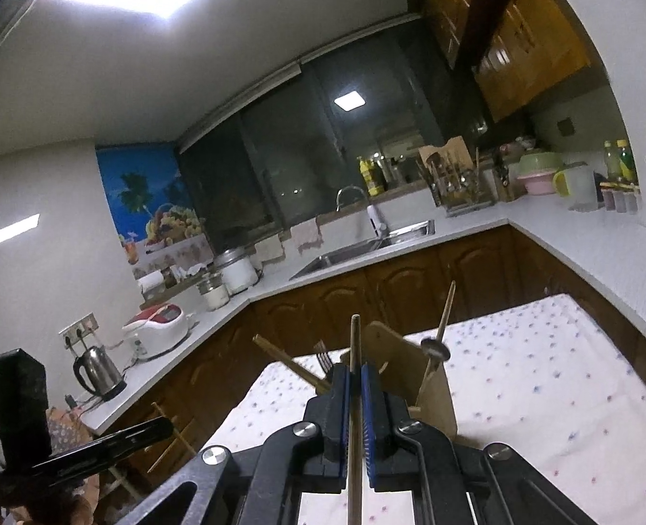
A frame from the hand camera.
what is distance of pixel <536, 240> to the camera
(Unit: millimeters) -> 745 millimeters
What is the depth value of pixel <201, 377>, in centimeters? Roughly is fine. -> 119 centimeters
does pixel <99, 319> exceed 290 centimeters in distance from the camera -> no
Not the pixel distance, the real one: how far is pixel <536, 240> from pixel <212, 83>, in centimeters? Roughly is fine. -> 215 centimeters
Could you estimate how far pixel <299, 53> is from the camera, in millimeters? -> 1763 millimeters
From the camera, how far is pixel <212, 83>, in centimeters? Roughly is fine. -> 173 centimeters
